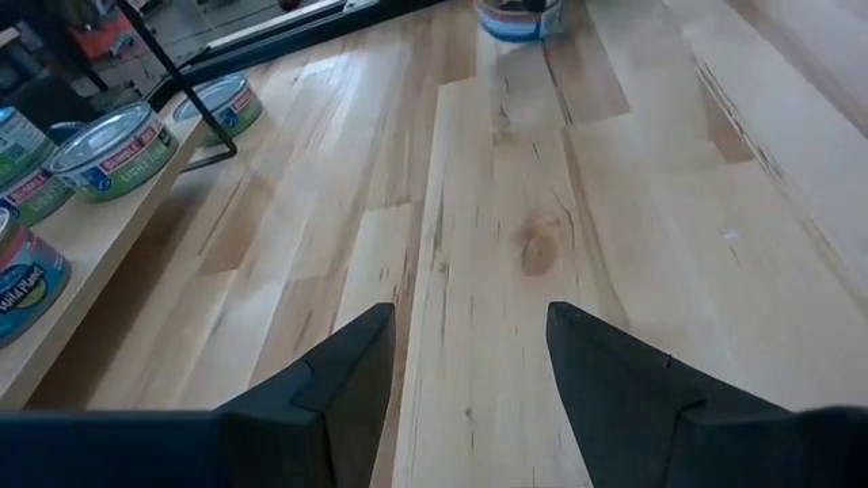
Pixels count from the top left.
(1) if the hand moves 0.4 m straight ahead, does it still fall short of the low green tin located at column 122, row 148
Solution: No.
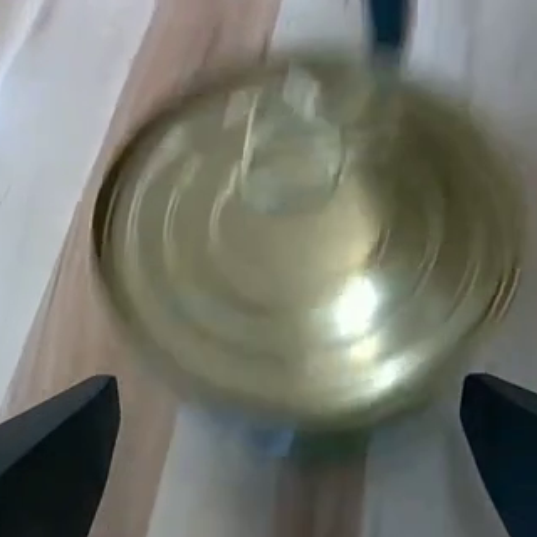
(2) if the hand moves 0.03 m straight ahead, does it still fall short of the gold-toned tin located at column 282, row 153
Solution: No.
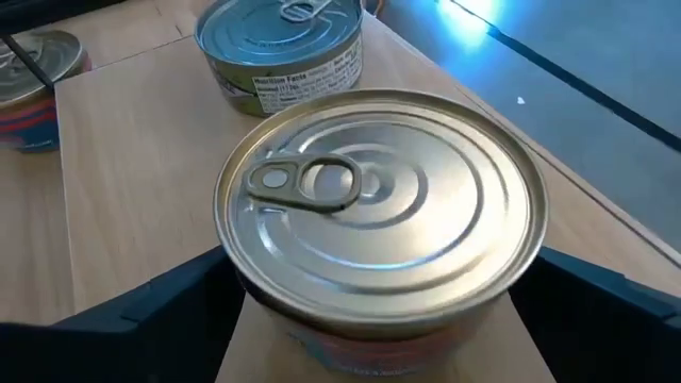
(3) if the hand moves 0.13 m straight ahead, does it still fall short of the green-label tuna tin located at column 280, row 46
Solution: No.
